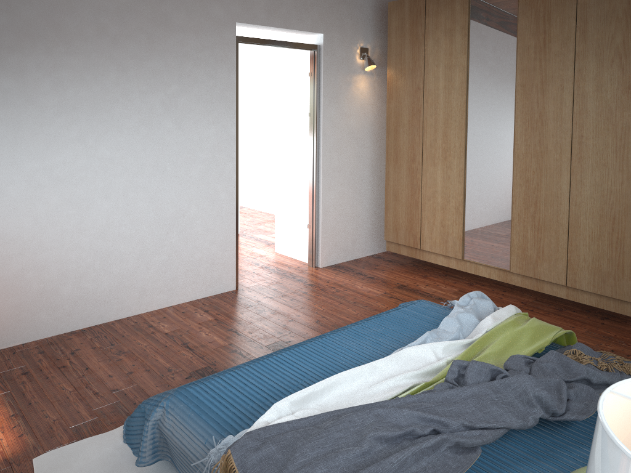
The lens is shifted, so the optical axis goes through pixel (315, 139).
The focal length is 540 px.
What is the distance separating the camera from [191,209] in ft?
13.6

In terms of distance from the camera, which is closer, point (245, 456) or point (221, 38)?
point (245, 456)

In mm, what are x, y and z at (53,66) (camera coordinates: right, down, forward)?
(-1673, -462, 3439)

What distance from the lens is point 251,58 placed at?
788cm

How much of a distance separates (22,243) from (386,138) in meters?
3.17

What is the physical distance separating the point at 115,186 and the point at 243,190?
4.43 m

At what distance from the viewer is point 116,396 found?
2791 mm

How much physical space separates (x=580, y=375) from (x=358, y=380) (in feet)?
2.98

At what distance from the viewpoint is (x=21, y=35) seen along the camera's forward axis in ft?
10.8

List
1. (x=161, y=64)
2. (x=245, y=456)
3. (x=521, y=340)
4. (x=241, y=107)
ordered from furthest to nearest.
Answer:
(x=241, y=107) → (x=161, y=64) → (x=521, y=340) → (x=245, y=456)

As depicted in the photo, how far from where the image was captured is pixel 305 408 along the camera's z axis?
206 cm

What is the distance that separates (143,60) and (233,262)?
177cm

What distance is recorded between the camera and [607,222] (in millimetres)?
3693

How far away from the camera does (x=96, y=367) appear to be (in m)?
3.10

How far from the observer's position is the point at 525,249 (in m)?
4.14

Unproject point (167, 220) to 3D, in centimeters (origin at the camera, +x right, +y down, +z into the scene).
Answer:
(-110, 61, 401)

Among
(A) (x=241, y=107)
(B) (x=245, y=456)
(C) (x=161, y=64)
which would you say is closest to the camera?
(B) (x=245, y=456)

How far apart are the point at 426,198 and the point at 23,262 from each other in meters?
3.20

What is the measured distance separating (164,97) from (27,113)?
923 mm

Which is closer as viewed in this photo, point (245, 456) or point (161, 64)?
point (245, 456)

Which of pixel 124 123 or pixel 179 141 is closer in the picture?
pixel 124 123

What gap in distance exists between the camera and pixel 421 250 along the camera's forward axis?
4943mm

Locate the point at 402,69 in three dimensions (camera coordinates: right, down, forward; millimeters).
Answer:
(811, -648, 4998)
